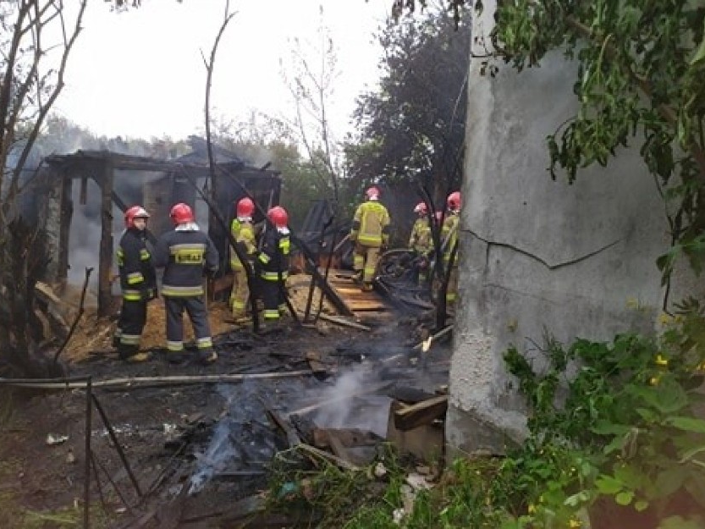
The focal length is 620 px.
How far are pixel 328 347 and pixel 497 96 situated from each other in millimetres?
6580

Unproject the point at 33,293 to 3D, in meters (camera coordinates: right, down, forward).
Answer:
(-4.22, 0.38, 8.14)

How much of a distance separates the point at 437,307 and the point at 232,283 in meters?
4.31

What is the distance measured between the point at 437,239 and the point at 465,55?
8.21 meters

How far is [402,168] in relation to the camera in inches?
679

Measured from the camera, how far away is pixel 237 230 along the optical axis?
10.5m

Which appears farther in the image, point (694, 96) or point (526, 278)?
point (526, 278)

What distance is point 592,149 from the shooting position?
2.17m

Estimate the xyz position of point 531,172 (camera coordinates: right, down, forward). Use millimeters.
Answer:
(916, -473, 3167)

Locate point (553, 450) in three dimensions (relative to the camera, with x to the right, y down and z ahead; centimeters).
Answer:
(79, 73, 242)

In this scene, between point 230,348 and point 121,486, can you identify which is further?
point 230,348

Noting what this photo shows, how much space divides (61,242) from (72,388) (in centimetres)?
491

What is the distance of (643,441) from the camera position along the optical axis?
1810mm

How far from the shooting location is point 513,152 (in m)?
3.28

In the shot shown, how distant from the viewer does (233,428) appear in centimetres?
560

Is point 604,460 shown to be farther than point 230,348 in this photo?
No

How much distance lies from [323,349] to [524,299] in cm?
634

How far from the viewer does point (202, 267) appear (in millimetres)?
8568

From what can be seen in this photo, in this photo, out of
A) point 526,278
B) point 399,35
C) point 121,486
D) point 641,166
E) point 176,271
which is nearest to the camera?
point 641,166

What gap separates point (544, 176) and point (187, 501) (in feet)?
10.6

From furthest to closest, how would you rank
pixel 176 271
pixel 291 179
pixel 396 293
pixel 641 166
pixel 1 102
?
pixel 291 179
pixel 396 293
pixel 176 271
pixel 1 102
pixel 641 166

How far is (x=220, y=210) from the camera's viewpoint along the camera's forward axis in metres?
11.6

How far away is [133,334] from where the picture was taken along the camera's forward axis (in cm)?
847
